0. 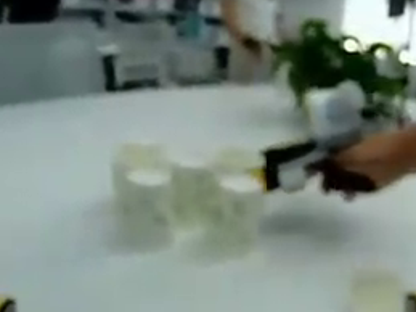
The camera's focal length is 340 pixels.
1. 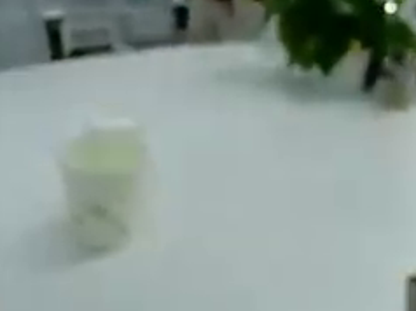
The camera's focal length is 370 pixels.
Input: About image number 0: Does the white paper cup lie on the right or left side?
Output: Left.
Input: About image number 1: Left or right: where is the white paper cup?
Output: Left.
